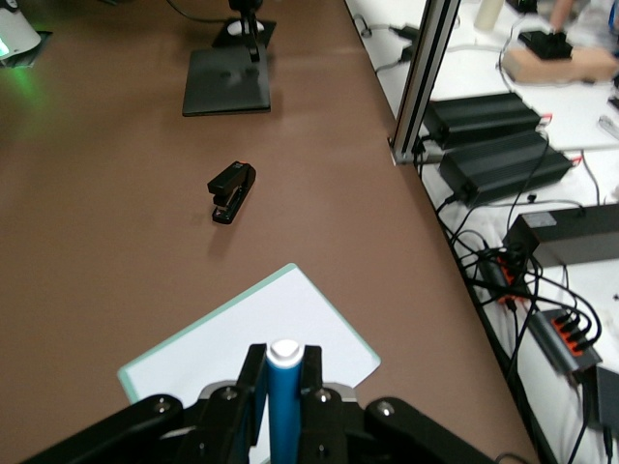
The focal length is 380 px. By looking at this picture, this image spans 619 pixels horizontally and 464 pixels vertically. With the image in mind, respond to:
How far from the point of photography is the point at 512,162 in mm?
759

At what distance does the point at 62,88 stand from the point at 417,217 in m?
0.930

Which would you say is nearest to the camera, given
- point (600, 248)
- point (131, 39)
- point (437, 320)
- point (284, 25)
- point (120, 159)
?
point (437, 320)

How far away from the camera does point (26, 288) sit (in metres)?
0.596

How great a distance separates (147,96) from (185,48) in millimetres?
252

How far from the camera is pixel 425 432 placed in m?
0.100

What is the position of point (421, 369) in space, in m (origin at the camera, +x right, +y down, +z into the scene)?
(0.160, 0.199, 0.544)

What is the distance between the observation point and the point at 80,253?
0.641m

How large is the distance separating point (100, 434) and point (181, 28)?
132.9cm

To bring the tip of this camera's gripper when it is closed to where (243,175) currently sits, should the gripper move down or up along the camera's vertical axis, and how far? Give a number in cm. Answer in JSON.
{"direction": "up", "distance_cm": 17.0}

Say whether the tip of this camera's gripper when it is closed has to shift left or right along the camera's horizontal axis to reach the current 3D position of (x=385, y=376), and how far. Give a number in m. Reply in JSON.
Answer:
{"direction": "right", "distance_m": 0.116}

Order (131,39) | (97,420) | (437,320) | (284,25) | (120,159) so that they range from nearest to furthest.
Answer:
(97,420) → (437,320) → (120,159) → (131,39) → (284,25)

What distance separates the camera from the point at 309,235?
0.688 metres

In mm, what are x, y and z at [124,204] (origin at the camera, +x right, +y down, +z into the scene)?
(-360, -56, 715)

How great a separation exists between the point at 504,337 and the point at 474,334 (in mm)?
51

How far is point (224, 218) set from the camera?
687 mm

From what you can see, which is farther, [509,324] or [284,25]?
[284,25]

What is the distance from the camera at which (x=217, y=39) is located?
3.690ft

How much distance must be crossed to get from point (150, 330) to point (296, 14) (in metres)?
1.152

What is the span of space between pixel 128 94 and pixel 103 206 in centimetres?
38.6

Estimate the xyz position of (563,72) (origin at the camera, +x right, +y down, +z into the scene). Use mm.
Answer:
(718, -459, 1058)

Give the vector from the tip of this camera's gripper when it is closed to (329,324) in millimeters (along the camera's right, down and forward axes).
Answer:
(38, 81, 417)

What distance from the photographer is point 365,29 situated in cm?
121.7

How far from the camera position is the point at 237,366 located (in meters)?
0.534

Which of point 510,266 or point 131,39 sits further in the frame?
point 131,39

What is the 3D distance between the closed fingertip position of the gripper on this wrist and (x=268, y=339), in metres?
0.413

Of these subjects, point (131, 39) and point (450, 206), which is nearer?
point (450, 206)
